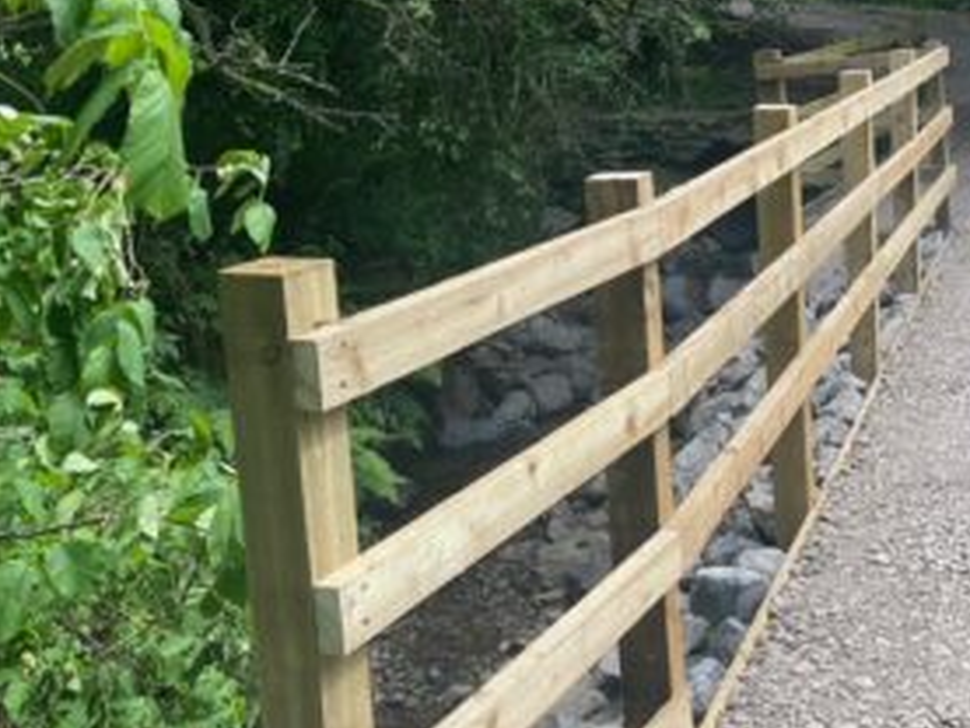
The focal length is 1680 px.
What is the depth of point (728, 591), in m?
4.729
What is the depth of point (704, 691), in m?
4.199
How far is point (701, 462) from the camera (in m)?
7.000
